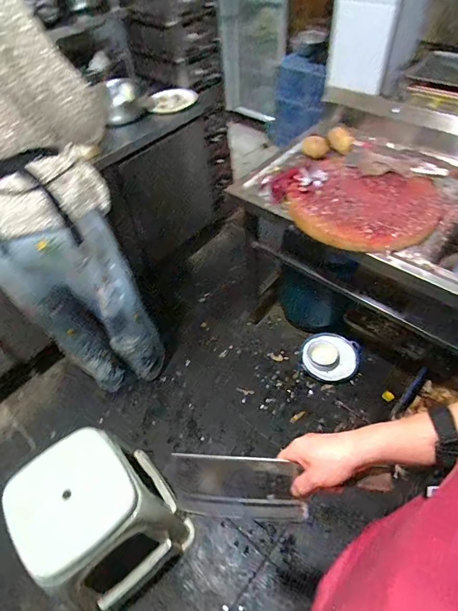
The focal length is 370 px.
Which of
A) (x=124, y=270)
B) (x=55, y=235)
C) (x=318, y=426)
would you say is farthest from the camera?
(x=318, y=426)

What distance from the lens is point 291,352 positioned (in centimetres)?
167.6

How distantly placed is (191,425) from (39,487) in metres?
0.679

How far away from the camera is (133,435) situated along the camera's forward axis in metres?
1.516

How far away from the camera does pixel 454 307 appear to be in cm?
92.4

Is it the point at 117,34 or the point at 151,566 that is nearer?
the point at 151,566

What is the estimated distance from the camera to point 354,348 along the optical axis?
1629 mm

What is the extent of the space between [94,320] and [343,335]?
1.066 meters

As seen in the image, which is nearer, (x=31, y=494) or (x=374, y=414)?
(x=31, y=494)

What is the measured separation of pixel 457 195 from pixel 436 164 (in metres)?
0.132

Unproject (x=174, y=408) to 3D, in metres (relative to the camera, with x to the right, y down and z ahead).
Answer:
(-0.233, 0.435, 1.587)

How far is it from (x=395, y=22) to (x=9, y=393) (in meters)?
1.893

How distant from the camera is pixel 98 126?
103.4cm

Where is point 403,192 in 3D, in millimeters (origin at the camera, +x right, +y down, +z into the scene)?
(481, -310, 1031)

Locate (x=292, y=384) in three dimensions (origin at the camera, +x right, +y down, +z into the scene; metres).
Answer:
(0.269, 0.335, 1.591)

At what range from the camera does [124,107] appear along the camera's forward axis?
143.8 centimetres

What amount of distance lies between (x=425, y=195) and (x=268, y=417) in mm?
976

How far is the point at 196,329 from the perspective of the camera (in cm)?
181.2

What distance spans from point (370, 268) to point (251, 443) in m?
0.853

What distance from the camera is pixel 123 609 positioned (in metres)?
1.134

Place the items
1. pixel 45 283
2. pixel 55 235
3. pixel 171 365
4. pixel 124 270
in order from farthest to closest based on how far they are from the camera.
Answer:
pixel 171 365 > pixel 124 270 > pixel 45 283 > pixel 55 235

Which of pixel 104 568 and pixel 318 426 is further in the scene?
pixel 318 426

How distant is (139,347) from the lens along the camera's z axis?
4.667ft
